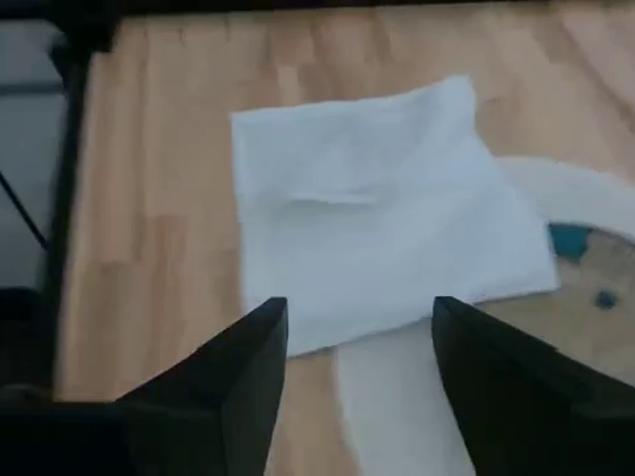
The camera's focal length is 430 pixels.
depth reading for the napkin at x=382, y=210: 0.364 metres
camera-nearest of the point at x=45, y=225 and the point at x=613, y=122: the point at x=45, y=225
the point at x=552, y=372 vs the point at x=99, y=370 farther: the point at x=99, y=370
the point at x=524, y=148/the point at x=375, y=335 farther from lens: the point at x=524, y=148
distance from the napkin at x=382, y=210 to the point at x=552, y=372: 0.301 metres
distance camera to the point at x=35, y=217: 0.336 metres
measured distance the point at x=375, y=335 to the point at x=613, y=122: 0.356 metres
